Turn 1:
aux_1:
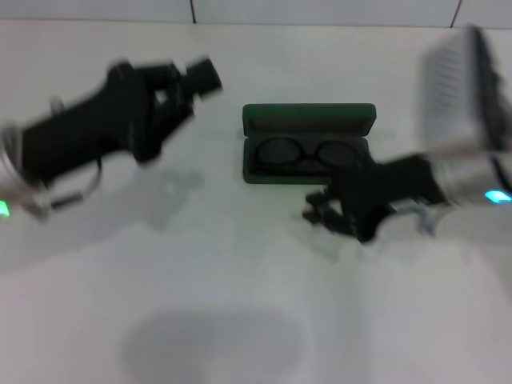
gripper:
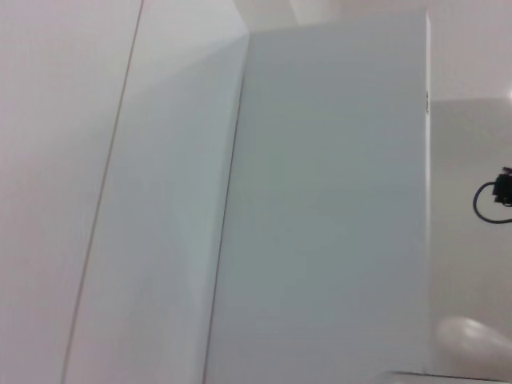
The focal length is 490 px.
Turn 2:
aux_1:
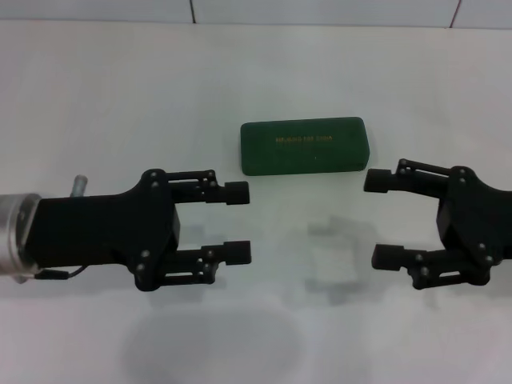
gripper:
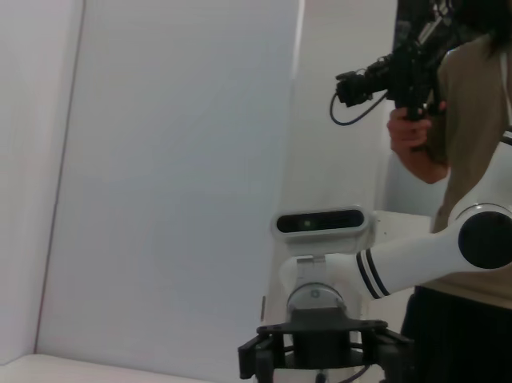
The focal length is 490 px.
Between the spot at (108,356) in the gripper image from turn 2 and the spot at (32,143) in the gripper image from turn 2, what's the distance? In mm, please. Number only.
373
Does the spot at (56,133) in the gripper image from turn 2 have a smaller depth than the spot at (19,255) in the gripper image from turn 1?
No.
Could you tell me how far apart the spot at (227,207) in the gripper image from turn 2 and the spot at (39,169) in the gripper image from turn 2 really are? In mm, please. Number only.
309
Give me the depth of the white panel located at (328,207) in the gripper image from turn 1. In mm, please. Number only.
897
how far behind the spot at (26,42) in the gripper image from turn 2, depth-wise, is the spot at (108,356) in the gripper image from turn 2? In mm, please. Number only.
111
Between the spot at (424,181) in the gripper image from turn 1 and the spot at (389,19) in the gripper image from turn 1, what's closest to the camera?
spot at (424,181) in the gripper image from turn 1
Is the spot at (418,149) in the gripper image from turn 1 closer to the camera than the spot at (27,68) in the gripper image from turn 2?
No.
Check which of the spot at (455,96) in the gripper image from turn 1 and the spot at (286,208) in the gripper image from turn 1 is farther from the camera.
spot at (455,96) in the gripper image from turn 1
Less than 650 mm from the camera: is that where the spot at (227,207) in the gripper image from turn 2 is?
No.
